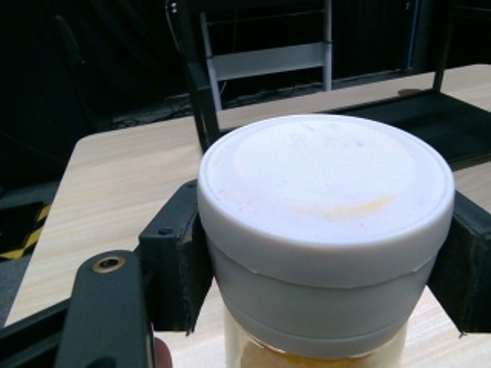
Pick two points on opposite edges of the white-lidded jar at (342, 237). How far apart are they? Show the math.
Physical size ≈ 5.0 cm
Endpoints: (207, 237), (445, 237)
Apparent size = 445 - 207 = 238 px
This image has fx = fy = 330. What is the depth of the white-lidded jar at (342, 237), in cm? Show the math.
Depth = focal length × physical size / apparent size = 330 × 5.0 / 238 = 6.9 cm
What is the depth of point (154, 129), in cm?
51.9
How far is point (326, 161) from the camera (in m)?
0.08
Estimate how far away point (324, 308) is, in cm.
6.5
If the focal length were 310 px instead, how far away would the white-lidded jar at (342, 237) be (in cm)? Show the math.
Depth = focal length × physical size / apparent size = 310 × 5.0 / 238 = 6.5 cm
